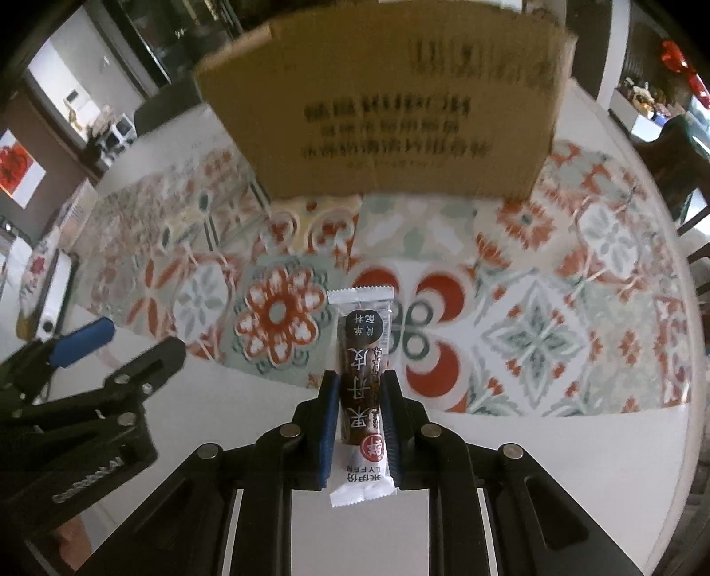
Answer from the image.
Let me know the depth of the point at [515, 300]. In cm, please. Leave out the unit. 16.3
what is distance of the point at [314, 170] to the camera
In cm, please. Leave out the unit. 19.5
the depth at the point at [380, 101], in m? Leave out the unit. 0.128
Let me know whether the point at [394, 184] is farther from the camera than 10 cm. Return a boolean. true
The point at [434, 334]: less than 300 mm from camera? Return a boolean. true
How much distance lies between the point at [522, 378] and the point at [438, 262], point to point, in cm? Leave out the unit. 9.7
